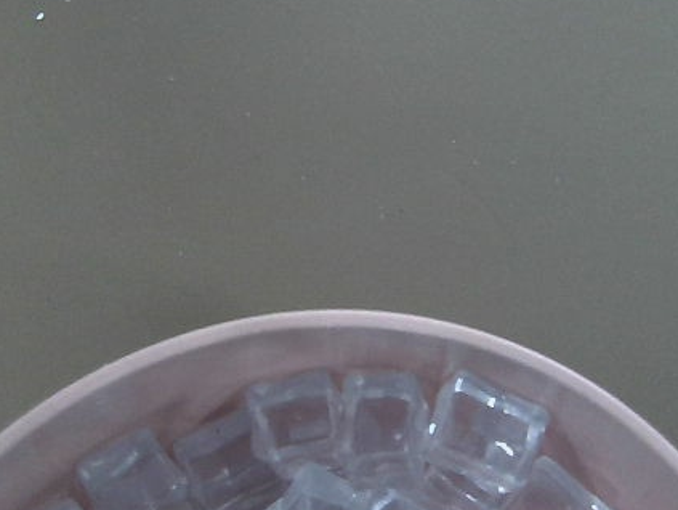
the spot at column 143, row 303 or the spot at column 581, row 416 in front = the spot at column 581, row 416
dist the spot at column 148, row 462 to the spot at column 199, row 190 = 0.09 m
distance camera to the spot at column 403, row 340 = 0.18 m
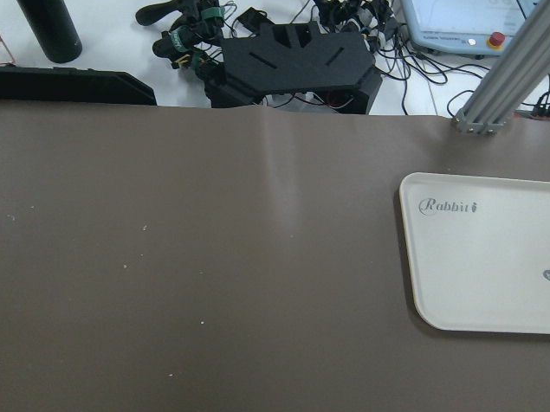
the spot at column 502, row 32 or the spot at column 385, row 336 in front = the spot at column 385, row 336
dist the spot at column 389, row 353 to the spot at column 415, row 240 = 0.16 m
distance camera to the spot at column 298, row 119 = 0.62 m
